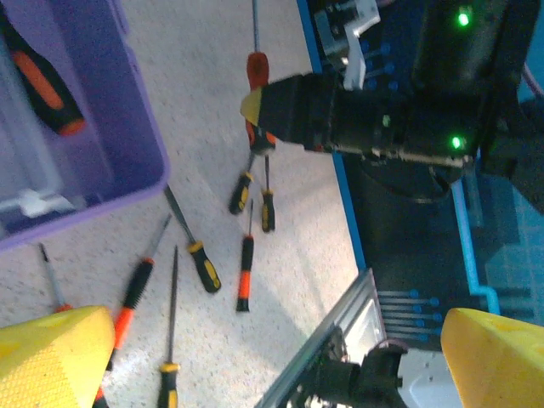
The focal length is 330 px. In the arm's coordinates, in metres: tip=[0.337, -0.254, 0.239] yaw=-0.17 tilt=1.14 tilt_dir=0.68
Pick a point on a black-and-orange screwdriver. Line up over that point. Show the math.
Black-and-orange screwdriver: pixel (53, 104)
Where the gripper would land: (1, 306)
Error right in the image ≈ -0.007 m (measured parallel to the ground, though from here the point appears right of the landing spot)
Error up in the image ≈ 0.138 m
Image right, in the arm's axes = (cos(yaw), sin(yaw)) = (cos(-0.17), sin(-0.17)) = (0.986, -0.169)
Image up, in the arm's axes = (-sin(yaw), cos(yaw)) = (0.169, 0.986)
Move = error right · image right + error up · image up = -0.007 · (0.986, -0.169) + 0.138 · (0.169, 0.986) = (0.016, 0.137) m
Goal = tip + move = (0.337, -0.254) + (0.016, 0.137) = (0.353, -0.117) m
Distance to move = √(0.016² + 0.137²) = 0.138 m
Lined up to begin with (within 0.02 m)? 0.138 ≥ 0.02, so no
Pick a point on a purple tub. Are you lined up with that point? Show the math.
Purple tub: pixel (112, 165)
Where the gripper would land: (1, 306)
Error right in the image ≈ 0.051 m
Error up in the image ≈ 0.116 m
Image right, in the arm's axes = (cos(yaw), sin(yaw)) = (cos(-0.17), sin(-0.17)) = (0.986, -0.169)
Image up, in the arm's axes = (-sin(yaw), cos(yaw)) = (0.169, 0.986)
Move = error right · image right + error up · image up = 0.051 · (0.986, -0.169) + 0.116 · (0.169, 0.986) = (0.070, 0.106) m
Goal = tip + move = (0.337, -0.254) + (0.070, 0.106) = (0.407, -0.148) m
Distance to move = √(0.070² + 0.106²) = 0.127 m
Lined up (within 0.02 m)? 0.127 ≥ 0.02, so no
